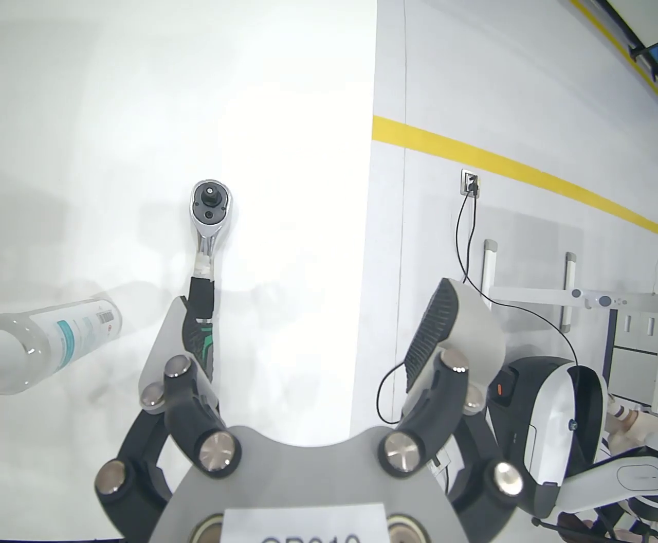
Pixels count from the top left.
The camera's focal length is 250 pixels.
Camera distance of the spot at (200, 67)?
The spot at (200, 67) sits about 0.206 m away.
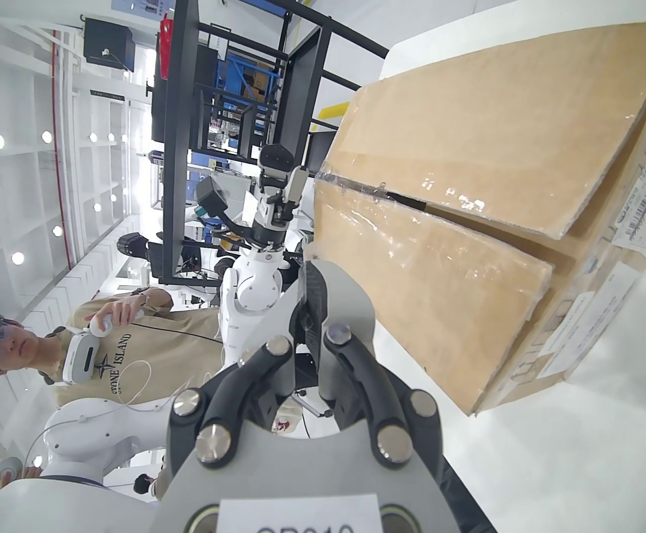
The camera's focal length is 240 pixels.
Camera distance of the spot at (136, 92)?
The spot at (136, 92) sits about 3.674 m away.
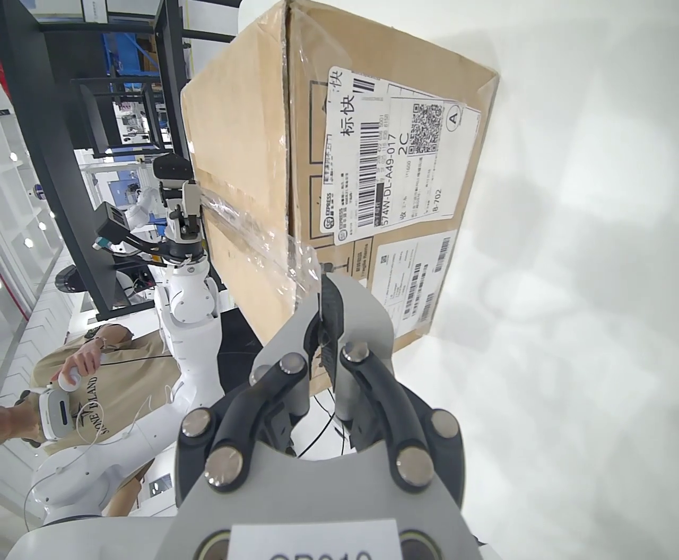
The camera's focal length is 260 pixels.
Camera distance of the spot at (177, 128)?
The spot at (177, 128) sits about 0.850 m away.
